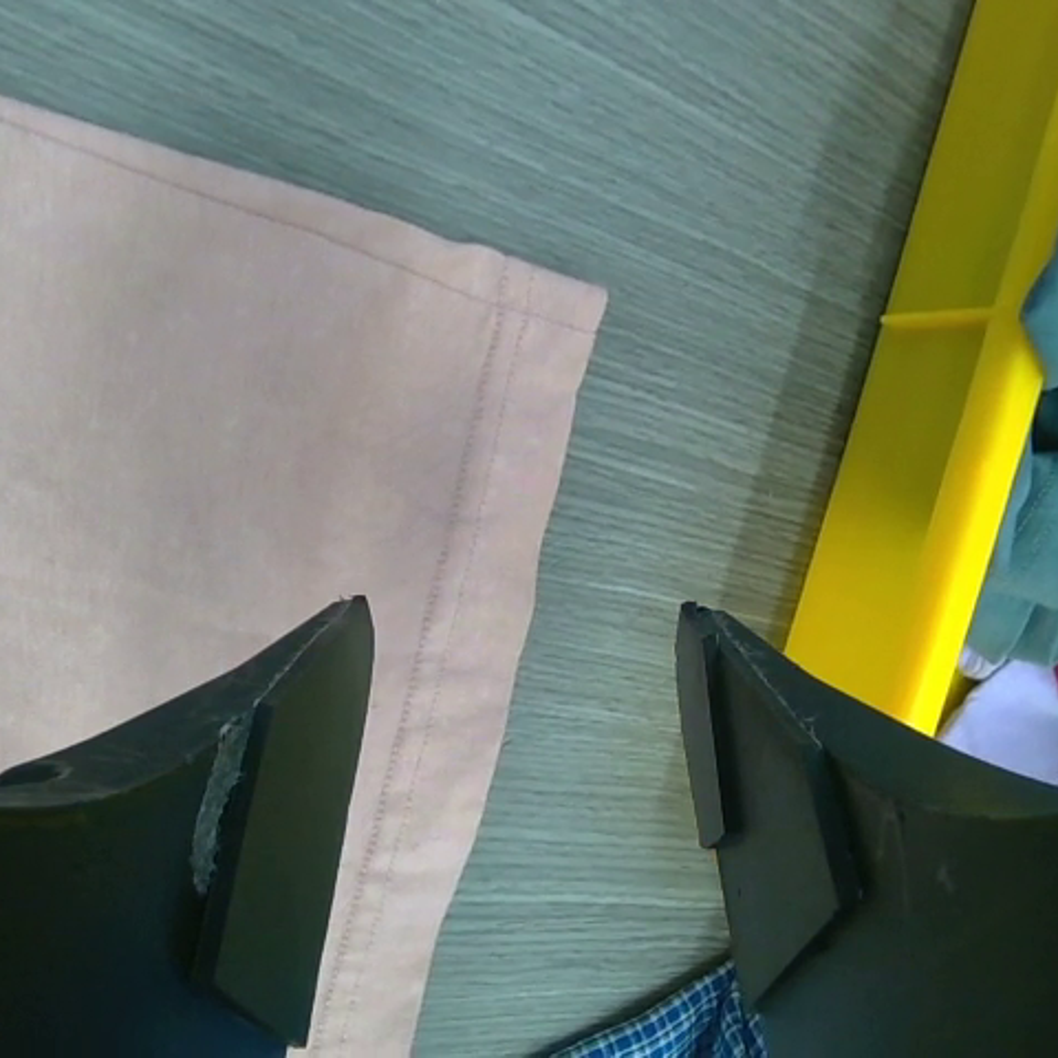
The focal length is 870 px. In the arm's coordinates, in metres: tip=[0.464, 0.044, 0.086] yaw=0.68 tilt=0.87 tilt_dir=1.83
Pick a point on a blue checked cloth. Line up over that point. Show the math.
Blue checked cloth: at (699, 1023)
Where the gripper would land: (409, 576)
Offset right in the image ≈ 0.088 m
Offset up in the image ≈ -0.142 m
Image right, in the arm's axes = (cos(yaw), sin(yaw)) = (cos(0.68), sin(0.68)) = (0.778, 0.629)
Image up, in the arm's axes = (-sin(yaw), cos(yaw)) = (-0.629, 0.778)
Move = offset right * image right + offset up * image up = 0.088 * (0.778, 0.629) + (-0.142) * (-0.629, 0.778) = (0.158, -0.055) m
Goal = tip + move = (0.464, 0.044) + (0.158, -0.055) = (0.622, -0.011) m
Length of the move = sqrt(0.158^2 + (-0.055)^2) = 0.167 m
Already lined up (within 0.02 m)? 0.167 >= 0.02, so no
